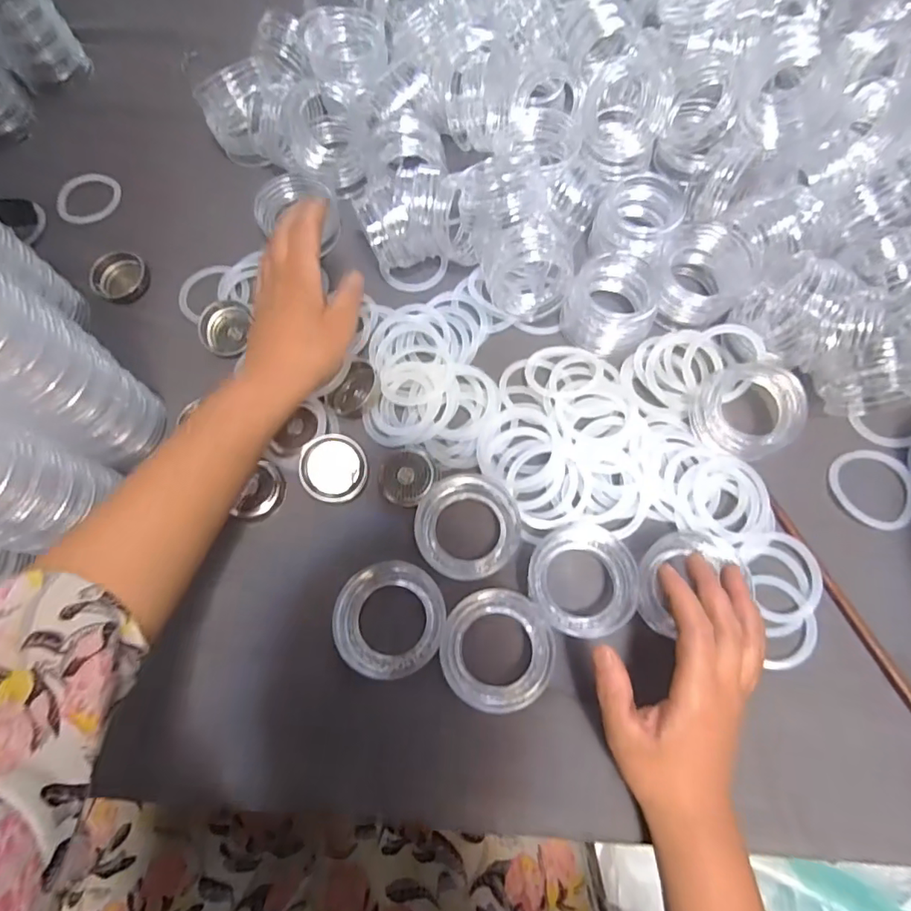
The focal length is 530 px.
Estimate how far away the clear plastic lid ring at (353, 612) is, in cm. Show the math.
Edge pixels: (388, 561), (388, 680)
Real span ≈ 7.7 cm
Apparent span = 680 - 561 = 119 px
Depth = focal length · real span / apparent span = 530 · 7.7 / 119 = 34.3 cm
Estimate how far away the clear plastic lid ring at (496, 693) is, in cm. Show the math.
Edge pixels: (496, 588), (497, 714)
Real span ≈ 8.0 cm
Apparent span = √((497 - 496)² + (714 - 588)²) = 126 px
Depth = focal length · real span / apparent span = 530 · 8.0 / 126 = 33.7 cm
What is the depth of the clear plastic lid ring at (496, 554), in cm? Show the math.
Edge pixels: (467, 473), (467, 581)
Real span ≈ 7.4 cm
Apparent span = 581 - 473 = 108 px
Depth = focal length · real span / apparent span = 530 · 7.4 / 108 = 36.3 cm
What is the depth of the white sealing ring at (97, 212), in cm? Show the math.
Edge pixels: (56, 199), (121, 199)
Real span ≈ 6.1 cm
Apparent span = 121 - 56 = 65 px
Depth = focal length · real span / apparent span = 530 · 6.1 / 65 = 49.7 cm
